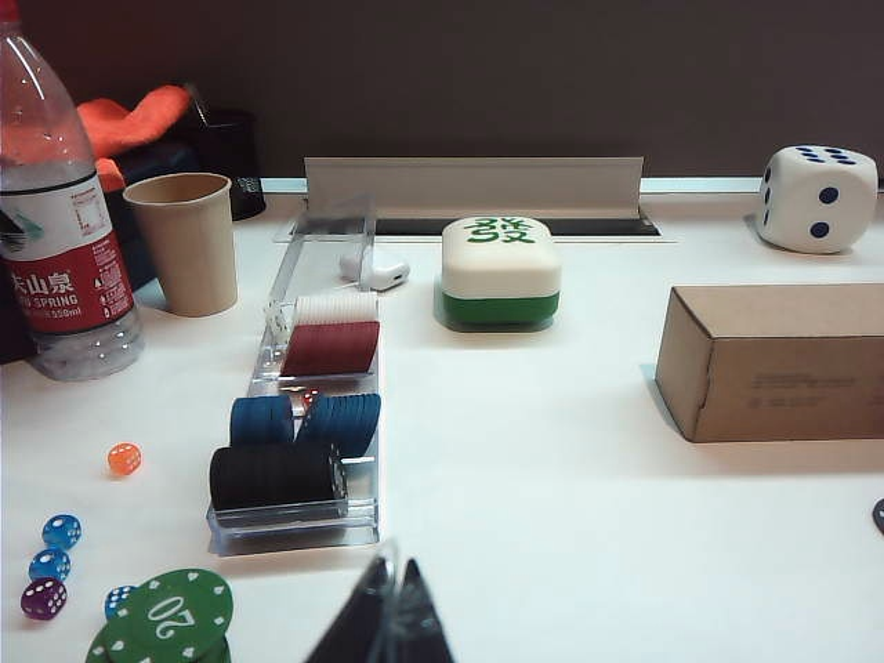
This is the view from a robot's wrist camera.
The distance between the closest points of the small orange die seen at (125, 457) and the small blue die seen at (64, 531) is 4 cm.
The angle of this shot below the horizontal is 30°.
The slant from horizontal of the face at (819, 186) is 84°.
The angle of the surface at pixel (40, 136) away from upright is 11°.
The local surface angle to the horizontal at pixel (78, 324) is 87°.
